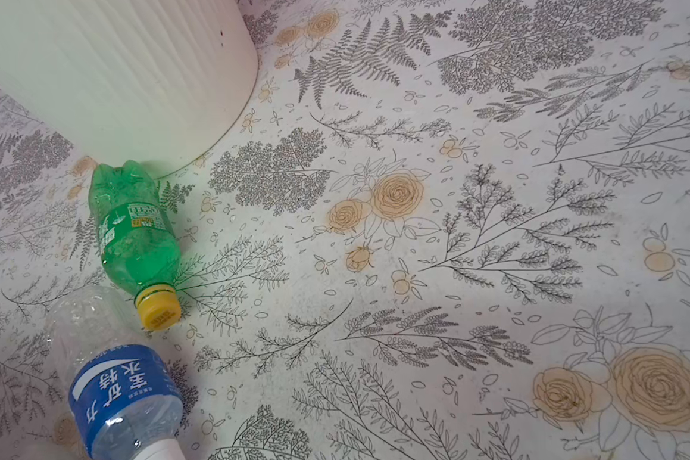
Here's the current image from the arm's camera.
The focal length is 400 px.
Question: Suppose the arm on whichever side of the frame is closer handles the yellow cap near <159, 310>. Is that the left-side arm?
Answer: yes

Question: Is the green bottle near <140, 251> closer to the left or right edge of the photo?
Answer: left

